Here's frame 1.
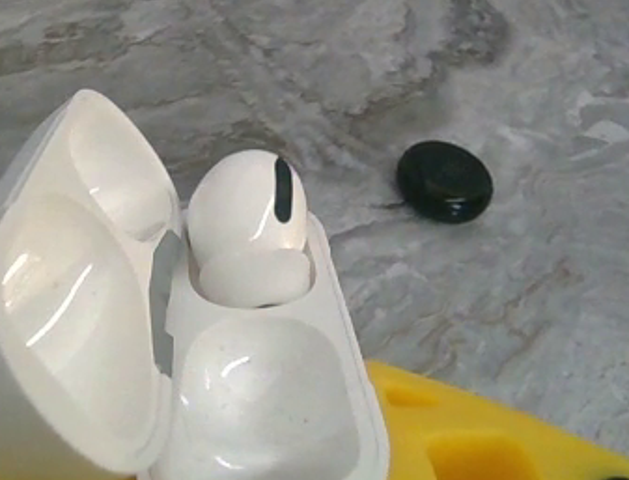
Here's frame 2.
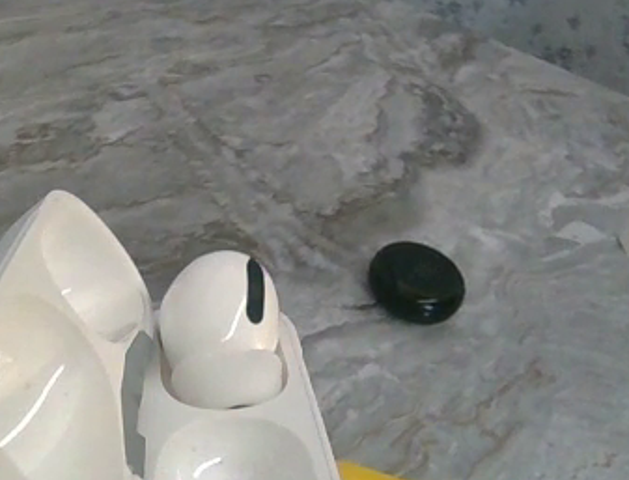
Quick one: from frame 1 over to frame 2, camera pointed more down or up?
up
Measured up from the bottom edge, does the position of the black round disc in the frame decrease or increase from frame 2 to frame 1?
increase
